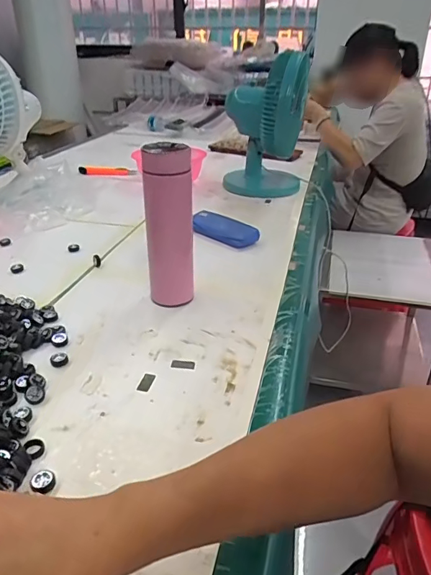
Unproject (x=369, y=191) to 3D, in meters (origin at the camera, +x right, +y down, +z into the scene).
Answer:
(0.606, -0.377, 1.769)

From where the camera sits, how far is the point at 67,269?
2.482ft

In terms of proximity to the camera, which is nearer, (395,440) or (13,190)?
(395,440)

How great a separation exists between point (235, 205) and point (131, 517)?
34.17 inches

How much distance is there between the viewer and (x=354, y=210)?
177.0 cm

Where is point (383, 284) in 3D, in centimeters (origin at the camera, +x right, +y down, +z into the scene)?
(49.5, -0.8, 132.8)

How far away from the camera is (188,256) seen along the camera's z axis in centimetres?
62.0

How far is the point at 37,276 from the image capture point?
739 mm

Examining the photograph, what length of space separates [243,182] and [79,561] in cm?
98.9

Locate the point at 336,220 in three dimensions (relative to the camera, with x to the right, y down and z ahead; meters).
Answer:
(0.471, -0.263, 1.757)

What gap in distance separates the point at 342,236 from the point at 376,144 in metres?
0.344

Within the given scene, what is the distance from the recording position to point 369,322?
1688mm

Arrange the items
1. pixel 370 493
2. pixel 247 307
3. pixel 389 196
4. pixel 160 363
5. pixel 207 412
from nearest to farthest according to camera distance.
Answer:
1. pixel 370 493
2. pixel 207 412
3. pixel 160 363
4. pixel 247 307
5. pixel 389 196

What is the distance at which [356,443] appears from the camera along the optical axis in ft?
1.028

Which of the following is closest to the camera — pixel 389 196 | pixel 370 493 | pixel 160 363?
pixel 370 493

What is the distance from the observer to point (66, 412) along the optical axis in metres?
0.464

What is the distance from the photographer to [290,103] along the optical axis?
1012 millimetres

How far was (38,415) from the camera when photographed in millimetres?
458

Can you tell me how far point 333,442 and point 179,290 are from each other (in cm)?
37.6

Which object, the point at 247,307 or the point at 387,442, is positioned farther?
the point at 247,307

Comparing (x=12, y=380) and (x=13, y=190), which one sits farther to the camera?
(x=13, y=190)

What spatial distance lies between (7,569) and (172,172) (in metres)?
0.436

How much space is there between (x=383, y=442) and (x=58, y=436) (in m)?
0.298
